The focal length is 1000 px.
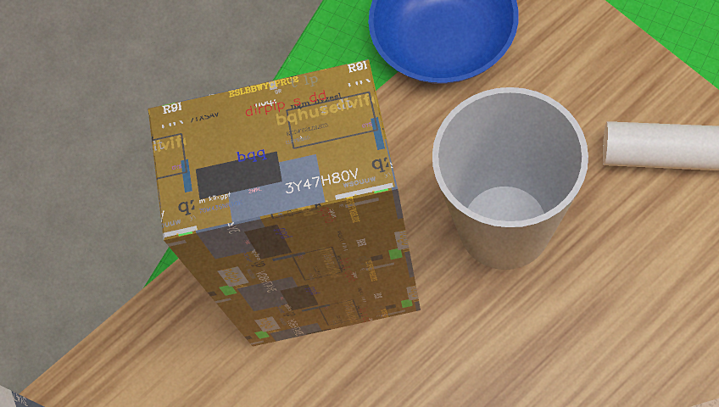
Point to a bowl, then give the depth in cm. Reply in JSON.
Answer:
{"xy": [443, 36], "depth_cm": 61.9}

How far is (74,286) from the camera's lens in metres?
1.37

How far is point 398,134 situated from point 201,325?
0.16 m

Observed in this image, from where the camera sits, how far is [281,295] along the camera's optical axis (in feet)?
1.61

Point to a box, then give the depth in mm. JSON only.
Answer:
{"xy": [287, 203], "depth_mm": 400}

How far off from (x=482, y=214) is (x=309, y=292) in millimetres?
128

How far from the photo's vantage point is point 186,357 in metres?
0.56

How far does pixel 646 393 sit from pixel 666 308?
0.05 m

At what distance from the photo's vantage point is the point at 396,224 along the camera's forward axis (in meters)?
0.43

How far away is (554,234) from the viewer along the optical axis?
56.6cm

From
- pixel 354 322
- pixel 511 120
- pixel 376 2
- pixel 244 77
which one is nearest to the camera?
pixel 511 120

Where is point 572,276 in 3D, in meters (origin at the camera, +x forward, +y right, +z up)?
(0.555, 0.119, -0.041)

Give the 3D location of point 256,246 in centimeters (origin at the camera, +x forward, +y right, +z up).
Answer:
(42.5, -4.4, -1.8)

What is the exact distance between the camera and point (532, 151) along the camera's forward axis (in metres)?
0.54

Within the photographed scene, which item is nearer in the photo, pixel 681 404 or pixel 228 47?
pixel 681 404

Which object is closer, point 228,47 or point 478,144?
point 478,144

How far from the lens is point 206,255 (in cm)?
42.4

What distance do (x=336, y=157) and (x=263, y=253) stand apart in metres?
0.06

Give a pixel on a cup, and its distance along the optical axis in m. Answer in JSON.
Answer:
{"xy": [509, 172], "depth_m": 0.562}

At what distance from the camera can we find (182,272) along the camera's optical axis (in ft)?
1.91
